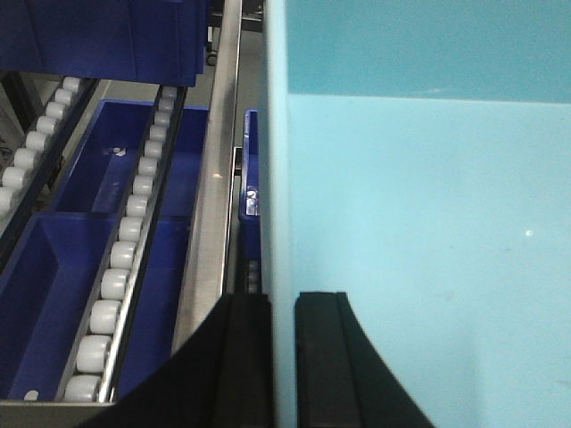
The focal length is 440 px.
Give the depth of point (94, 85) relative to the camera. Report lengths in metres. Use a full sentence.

Point (94, 85) sits 0.700 metres from the camera.

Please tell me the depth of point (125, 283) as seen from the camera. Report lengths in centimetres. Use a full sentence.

Point (125, 283) sits 43.2 centimetres from the camera.

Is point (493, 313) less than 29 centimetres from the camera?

Yes.

